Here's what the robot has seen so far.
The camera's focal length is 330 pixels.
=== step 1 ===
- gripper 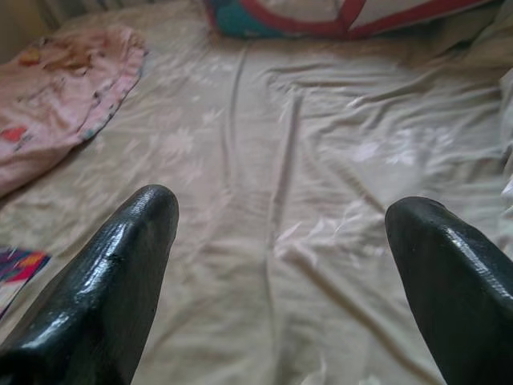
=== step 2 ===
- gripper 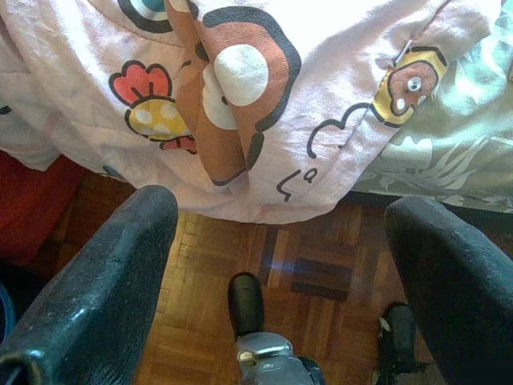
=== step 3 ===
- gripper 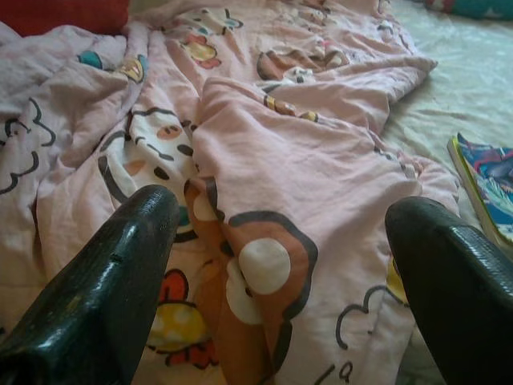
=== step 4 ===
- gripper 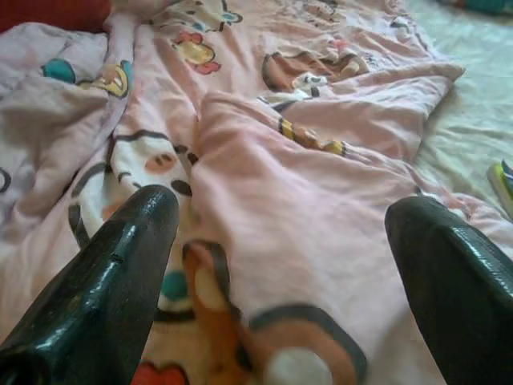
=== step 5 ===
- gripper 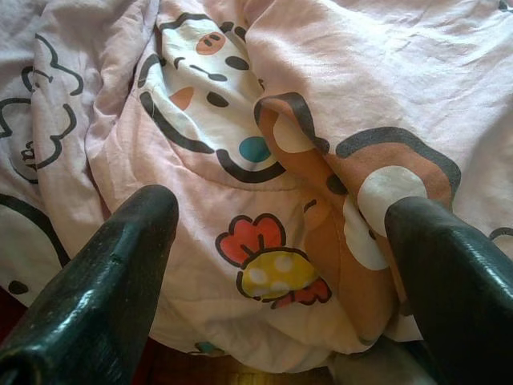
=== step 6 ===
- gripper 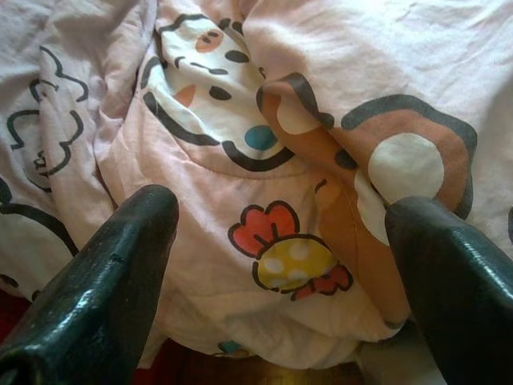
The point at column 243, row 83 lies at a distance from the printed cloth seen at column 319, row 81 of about 106 mm.
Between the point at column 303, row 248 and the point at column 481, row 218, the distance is 115 mm.
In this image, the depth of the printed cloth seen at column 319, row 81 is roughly 192 mm.
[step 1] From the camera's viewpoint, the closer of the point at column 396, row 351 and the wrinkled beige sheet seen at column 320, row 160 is the point at column 396, row 351.
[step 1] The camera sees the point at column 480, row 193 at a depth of 463 mm.
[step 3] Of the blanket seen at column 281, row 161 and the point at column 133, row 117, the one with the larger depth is the point at column 133, row 117.
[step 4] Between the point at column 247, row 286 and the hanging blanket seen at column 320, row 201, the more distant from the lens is the hanging blanket seen at column 320, row 201.
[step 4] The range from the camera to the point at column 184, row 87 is 445 mm.
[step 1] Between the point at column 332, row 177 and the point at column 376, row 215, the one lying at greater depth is the point at column 332, row 177.
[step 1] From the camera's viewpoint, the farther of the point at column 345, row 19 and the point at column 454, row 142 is the point at column 345, row 19.
